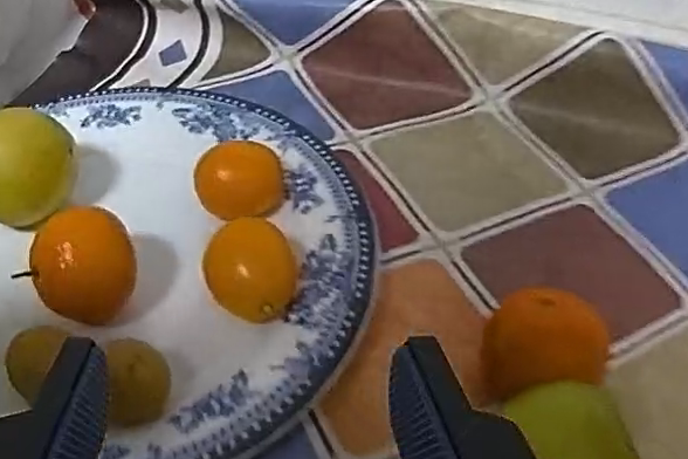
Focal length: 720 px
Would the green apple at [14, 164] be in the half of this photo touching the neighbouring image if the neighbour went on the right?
No

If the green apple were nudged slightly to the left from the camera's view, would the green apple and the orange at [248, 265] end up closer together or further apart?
Further apart

